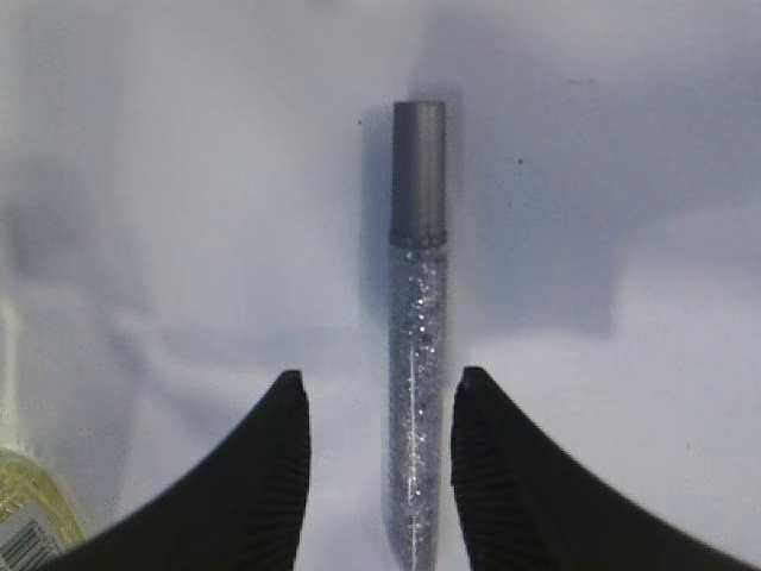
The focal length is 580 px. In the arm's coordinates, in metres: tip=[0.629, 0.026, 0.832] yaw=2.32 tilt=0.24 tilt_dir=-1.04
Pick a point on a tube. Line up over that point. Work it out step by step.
Tube: at (415, 358)
Spot straight below the gripper: (396, 337)
Offset right in the picture ≈ 0.005 m
Offset up in the picture ≈ -0.005 m
Picture right, in the arm's axes = (cos(yaw), sin(yaw)) = (cos(2.32), sin(2.32)) = (-0.681, 0.732)
Picture up, in the arm's axes = (-sin(yaw), cos(yaw)) = (-0.732, -0.681)
Move = offset right · picture right + offset up · picture up = 0.005 · (-0.681, 0.732) + (-0.005) · (-0.732, -0.681) = (0.000, 0.007) m
Target = tip + move = (0.629, 0.026) + (0.000, 0.007) = (0.629, 0.033) m
Length of the move = √(0.000² + 0.007²) = 0.007 m
Lined up before moving (within 0.02 m)? 0.007 < 0.02, so yes
